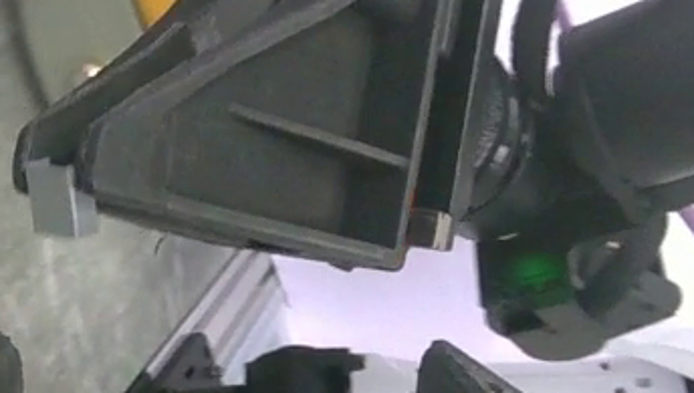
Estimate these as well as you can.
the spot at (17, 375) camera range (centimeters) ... 14
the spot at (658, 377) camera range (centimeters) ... 51
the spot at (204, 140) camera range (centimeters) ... 17
